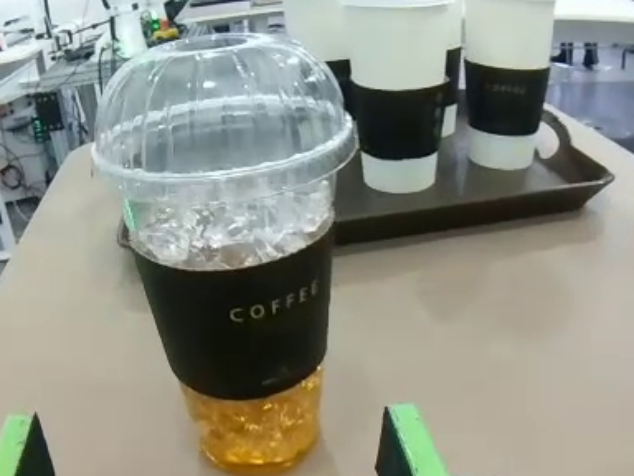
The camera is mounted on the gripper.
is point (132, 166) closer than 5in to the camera no
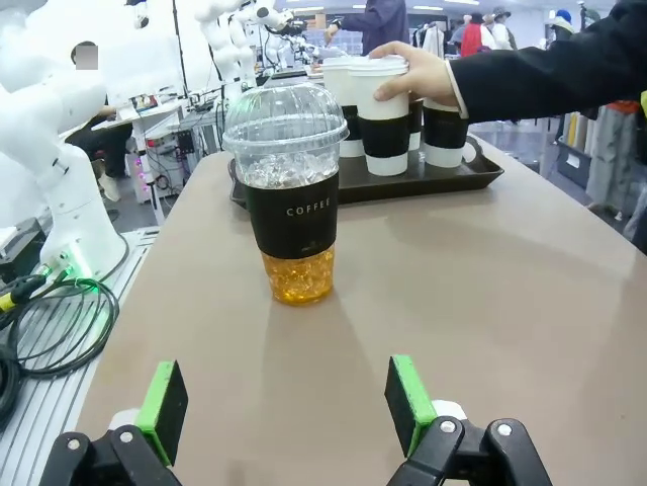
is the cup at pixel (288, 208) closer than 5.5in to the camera no
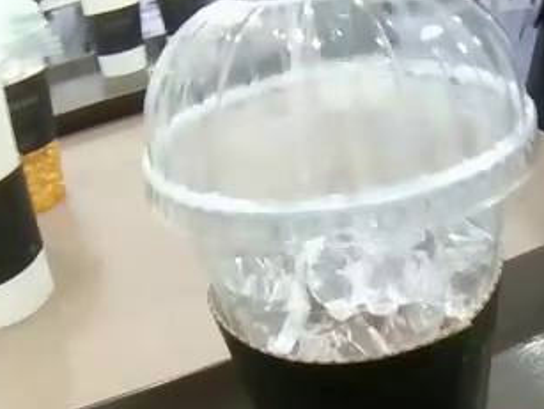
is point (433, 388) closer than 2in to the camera no
